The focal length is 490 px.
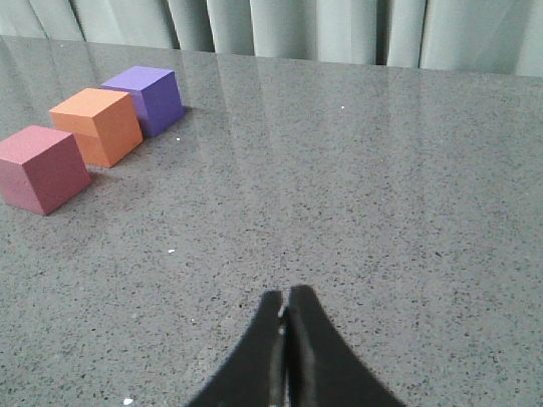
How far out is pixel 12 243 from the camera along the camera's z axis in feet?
1.463

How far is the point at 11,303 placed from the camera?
385 mm

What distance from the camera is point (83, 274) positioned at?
402 mm

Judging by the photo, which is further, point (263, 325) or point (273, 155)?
point (273, 155)

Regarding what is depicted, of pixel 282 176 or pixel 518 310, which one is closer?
pixel 518 310

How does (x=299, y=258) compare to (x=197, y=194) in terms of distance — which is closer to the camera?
(x=299, y=258)

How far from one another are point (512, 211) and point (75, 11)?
2.714ft

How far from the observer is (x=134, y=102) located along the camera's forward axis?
55.9cm

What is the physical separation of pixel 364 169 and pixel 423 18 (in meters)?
0.274

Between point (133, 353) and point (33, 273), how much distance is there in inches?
5.29

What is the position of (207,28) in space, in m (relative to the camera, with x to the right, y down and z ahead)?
(-0.108, -0.294, 0.830)

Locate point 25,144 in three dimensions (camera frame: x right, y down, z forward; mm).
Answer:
(-229, -55, 470)

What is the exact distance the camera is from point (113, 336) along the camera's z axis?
0.346 meters

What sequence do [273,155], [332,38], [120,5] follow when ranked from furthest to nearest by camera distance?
[120,5]
[332,38]
[273,155]

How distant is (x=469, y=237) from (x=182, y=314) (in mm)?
225

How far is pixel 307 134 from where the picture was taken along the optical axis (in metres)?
0.547

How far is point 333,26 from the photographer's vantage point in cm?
68.9

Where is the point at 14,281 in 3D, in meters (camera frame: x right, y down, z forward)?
(-0.204, 0.062, 0.405)

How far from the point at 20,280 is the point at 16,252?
1.62 inches

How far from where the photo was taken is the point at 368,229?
405 mm

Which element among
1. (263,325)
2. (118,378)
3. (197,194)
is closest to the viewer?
(263,325)

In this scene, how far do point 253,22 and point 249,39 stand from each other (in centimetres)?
6.0

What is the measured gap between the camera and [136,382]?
1.033ft
